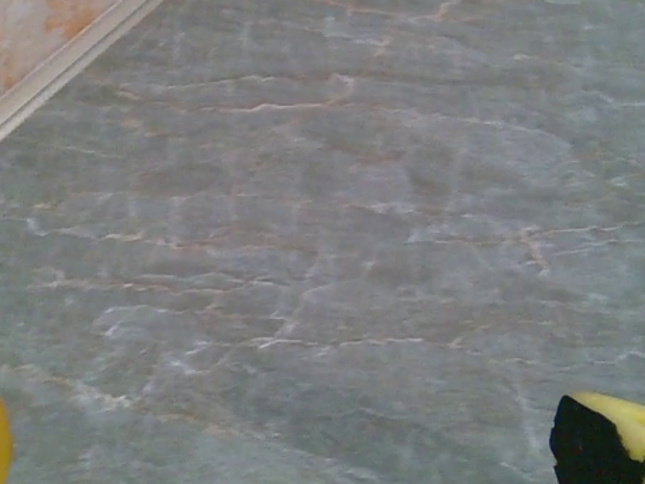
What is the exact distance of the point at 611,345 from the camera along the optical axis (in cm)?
19.5

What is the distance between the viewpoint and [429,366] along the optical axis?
0.609 ft

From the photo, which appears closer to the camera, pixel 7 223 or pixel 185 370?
pixel 185 370

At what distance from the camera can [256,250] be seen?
20.8 centimetres

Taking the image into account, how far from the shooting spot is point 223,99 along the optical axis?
0.258m

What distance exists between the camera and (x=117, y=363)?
17.8 centimetres

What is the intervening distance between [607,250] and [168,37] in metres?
0.229

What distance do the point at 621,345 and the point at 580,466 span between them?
12.0 cm

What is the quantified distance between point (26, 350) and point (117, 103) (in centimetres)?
12.6

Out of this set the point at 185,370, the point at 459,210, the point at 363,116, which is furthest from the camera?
the point at 363,116

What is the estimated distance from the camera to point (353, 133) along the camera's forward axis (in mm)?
248

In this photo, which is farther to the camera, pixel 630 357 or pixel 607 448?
pixel 630 357

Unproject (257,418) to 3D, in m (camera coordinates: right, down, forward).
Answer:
(-0.020, 0.054, 0.171)

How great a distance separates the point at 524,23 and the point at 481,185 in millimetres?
128

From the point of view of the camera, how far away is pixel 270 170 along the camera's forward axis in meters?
0.233

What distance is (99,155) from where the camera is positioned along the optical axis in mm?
231

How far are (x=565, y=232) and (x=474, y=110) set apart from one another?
7.3cm

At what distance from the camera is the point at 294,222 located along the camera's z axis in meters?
0.217

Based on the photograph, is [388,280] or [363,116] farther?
[363,116]

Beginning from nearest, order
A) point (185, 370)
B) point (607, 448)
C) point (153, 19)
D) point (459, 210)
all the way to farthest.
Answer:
1. point (607, 448)
2. point (185, 370)
3. point (459, 210)
4. point (153, 19)

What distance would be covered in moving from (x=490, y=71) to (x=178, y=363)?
0.676ft

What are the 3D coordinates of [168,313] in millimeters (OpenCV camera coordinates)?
(-54, 25, 190)

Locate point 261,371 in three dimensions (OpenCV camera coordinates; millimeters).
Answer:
(-20, 42, 180)
